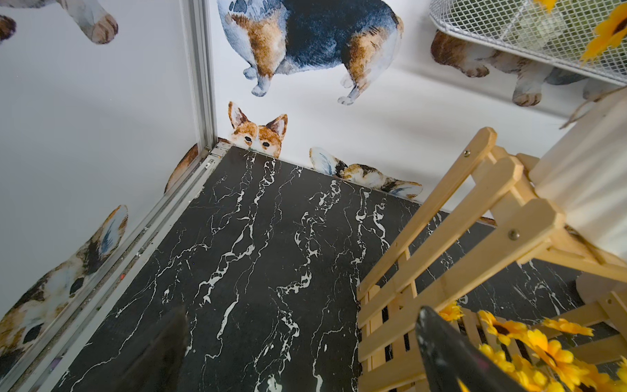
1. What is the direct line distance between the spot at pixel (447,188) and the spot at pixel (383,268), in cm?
14.1 cm
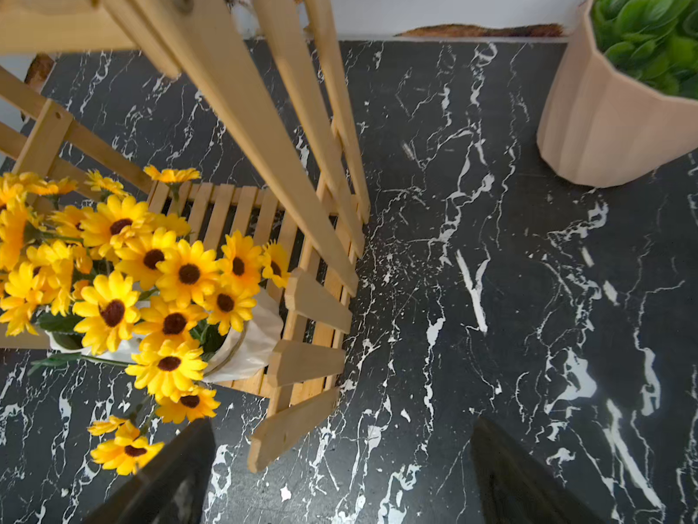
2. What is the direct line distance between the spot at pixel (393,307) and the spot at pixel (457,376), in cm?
8.6 cm
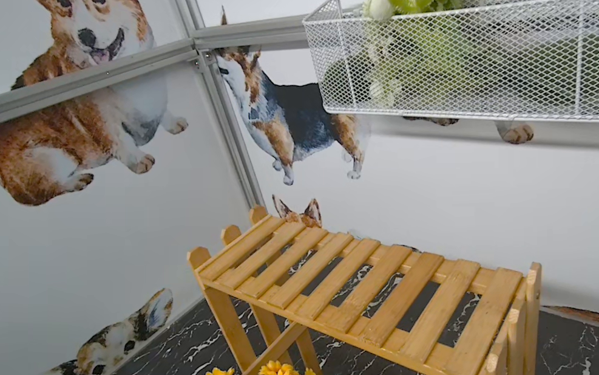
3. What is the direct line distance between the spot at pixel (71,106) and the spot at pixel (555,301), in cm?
83.5 cm
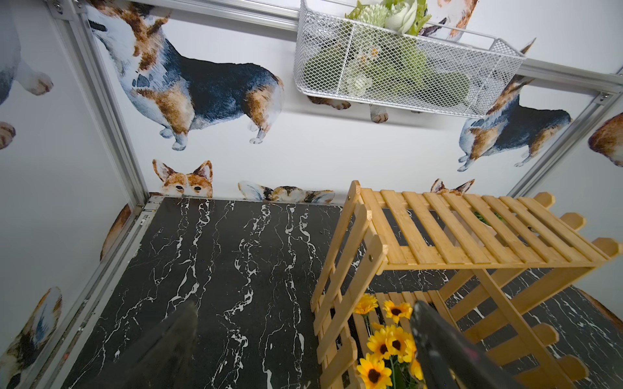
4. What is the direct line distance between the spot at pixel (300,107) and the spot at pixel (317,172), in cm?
18.7 cm
